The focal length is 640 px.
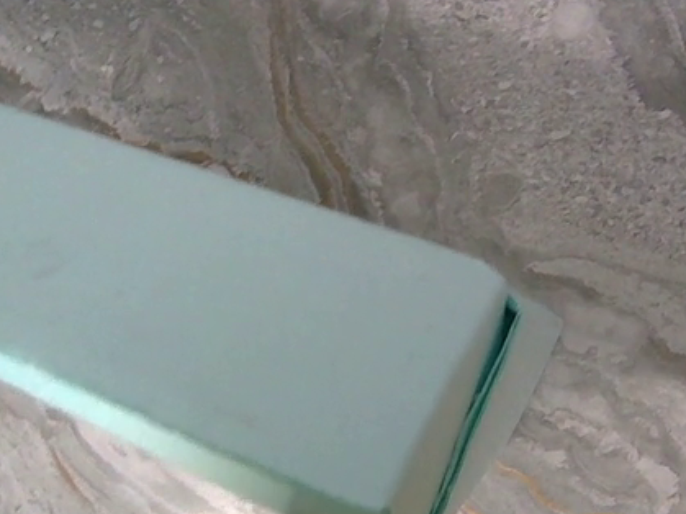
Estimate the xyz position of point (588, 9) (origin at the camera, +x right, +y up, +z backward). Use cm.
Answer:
(7.3, 7.3, -18.8)

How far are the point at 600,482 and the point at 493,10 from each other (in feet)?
0.473

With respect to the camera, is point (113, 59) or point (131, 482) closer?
point (131, 482)

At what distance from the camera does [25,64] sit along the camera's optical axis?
0.263m

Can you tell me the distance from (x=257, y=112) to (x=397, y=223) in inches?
2.49

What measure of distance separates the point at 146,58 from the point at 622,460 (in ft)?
0.685

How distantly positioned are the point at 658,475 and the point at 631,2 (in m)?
0.136

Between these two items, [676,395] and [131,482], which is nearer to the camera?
[676,395]

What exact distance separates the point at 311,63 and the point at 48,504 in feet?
0.593

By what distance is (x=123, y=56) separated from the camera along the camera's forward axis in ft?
0.809

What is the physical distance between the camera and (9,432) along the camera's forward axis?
24.4 cm

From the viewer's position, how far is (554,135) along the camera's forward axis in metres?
0.186

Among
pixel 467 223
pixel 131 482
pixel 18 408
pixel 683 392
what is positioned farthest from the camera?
pixel 18 408

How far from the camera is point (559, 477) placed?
172mm

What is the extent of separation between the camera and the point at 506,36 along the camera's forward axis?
0.642 feet

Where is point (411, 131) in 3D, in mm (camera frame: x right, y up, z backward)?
(22, 39, -203)

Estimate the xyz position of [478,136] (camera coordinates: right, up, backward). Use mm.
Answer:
(42, 36, -195)

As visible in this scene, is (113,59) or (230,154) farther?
(113,59)

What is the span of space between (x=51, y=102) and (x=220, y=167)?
78 millimetres

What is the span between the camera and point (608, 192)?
17.8 cm

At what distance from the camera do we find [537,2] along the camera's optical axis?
19.3cm

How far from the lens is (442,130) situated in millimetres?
199

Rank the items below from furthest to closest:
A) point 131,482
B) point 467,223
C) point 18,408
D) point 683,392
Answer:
point 18,408
point 131,482
point 467,223
point 683,392
